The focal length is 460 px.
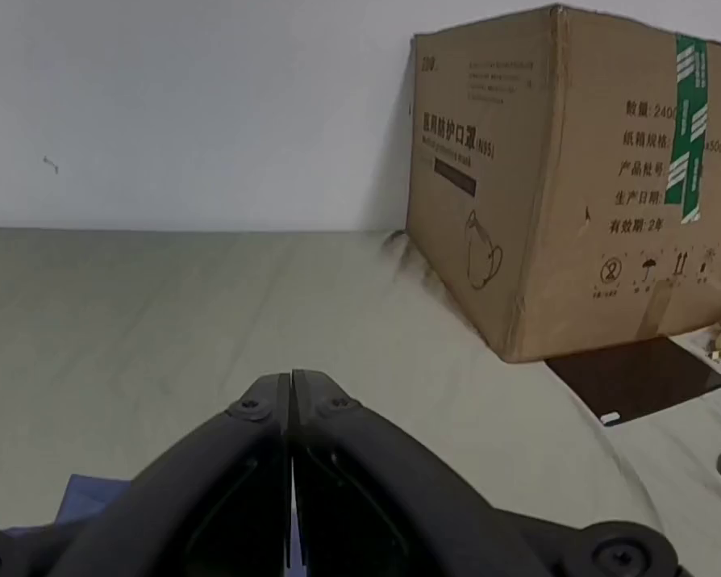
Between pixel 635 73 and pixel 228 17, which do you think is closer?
pixel 635 73

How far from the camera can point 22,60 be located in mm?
813

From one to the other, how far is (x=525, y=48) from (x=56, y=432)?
29.92 inches

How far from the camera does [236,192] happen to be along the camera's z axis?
107.7cm

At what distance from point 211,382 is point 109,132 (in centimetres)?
74.4

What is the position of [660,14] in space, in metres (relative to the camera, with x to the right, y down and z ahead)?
(0.979, -0.766, 1.060)

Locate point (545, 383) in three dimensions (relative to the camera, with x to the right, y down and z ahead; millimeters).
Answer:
(259, 142, 618)

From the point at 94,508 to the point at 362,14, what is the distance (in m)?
1.067

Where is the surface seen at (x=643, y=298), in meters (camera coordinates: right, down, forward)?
(0.457, 0.040, 0.666)

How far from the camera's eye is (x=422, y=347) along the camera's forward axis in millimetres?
695

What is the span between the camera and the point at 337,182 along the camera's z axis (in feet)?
3.658

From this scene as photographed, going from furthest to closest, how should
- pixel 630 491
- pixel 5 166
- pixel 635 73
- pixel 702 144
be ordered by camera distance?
pixel 5 166, pixel 702 144, pixel 635 73, pixel 630 491

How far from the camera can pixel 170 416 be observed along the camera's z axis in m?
0.505

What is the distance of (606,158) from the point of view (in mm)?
545

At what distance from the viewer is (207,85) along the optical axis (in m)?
0.949

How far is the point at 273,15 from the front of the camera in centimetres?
90.5

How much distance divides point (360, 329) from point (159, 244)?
1.783ft

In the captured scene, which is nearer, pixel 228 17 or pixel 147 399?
pixel 147 399

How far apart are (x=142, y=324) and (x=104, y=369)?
0.127 meters

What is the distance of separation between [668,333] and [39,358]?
39.71 inches

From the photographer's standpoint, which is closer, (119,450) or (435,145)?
(119,450)

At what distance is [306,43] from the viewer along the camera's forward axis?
94.8 centimetres

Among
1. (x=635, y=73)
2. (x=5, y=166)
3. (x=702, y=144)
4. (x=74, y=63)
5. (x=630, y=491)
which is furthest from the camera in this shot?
(x=5, y=166)
